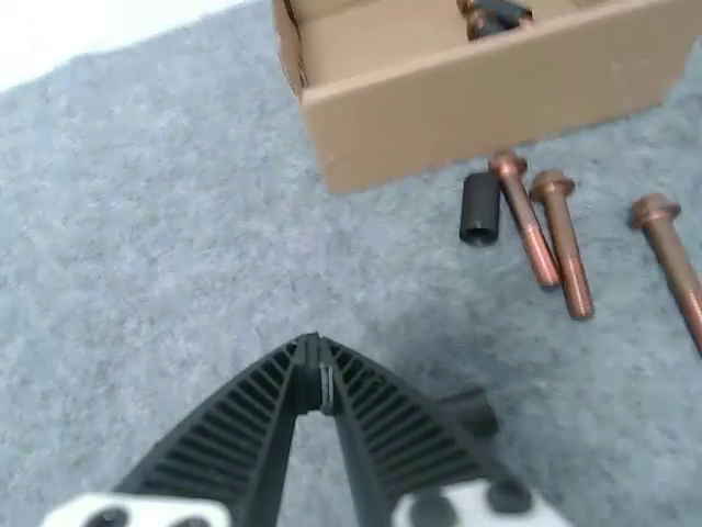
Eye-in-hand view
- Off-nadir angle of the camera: 35 deg
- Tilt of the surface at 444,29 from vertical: 90 deg
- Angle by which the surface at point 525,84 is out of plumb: 1 deg
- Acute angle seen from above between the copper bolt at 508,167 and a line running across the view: 79 deg
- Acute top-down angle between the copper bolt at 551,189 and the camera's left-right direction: 85 deg
